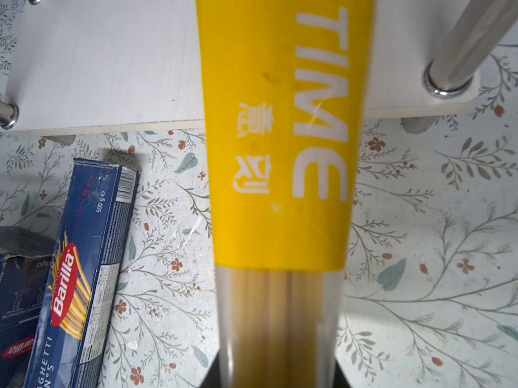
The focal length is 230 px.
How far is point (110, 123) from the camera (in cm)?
23.3
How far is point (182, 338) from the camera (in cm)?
24.9
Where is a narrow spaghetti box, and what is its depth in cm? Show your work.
Position in the image: (64, 365)
Opposite edges: (48, 278), (114, 292)
Span in pixels = √((114 − 48)² + (292 − 278)²) = 67 px
True span ≈ 7.5 cm
Distance from the camera = focal length × true span / span in pixels = 230 × 7.5 / 67 = 25.7 cm
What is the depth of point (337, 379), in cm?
6.8
